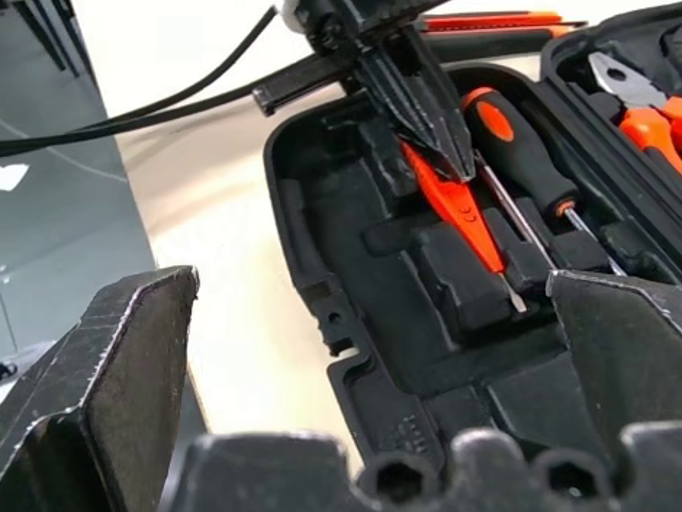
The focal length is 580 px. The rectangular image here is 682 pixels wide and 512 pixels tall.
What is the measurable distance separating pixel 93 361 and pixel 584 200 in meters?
0.229

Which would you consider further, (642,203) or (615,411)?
(642,203)

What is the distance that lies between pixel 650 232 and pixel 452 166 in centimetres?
8.3

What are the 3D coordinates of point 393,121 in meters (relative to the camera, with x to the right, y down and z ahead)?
(0.024, -0.061, 0.261)

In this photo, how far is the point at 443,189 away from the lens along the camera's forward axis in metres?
0.252

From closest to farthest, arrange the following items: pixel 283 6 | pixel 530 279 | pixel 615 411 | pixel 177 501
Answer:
pixel 177 501
pixel 615 411
pixel 530 279
pixel 283 6

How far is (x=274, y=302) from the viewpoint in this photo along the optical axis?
0.819ft

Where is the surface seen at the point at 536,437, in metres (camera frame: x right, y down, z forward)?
(0.063, 0.058, 0.182)

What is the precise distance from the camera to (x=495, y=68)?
291 mm

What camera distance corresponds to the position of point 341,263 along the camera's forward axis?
9.92 inches

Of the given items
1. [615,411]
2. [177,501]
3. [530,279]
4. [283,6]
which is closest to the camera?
[177,501]

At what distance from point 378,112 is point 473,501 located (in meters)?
0.257

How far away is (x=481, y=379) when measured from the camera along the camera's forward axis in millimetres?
205

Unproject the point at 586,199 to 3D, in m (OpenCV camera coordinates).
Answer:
(0.105, -0.024, 0.247)

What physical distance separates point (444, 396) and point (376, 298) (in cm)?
5.4

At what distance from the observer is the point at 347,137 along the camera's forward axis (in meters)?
0.289

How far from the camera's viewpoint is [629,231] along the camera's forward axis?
229 millimetres

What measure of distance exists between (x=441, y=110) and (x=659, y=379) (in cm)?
19.5

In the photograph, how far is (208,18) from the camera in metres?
0.409

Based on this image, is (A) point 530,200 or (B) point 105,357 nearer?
(B) point 105,357

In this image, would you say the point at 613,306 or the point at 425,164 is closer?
the point at 613,306

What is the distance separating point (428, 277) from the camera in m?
0.233

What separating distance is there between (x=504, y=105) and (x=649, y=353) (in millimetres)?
223
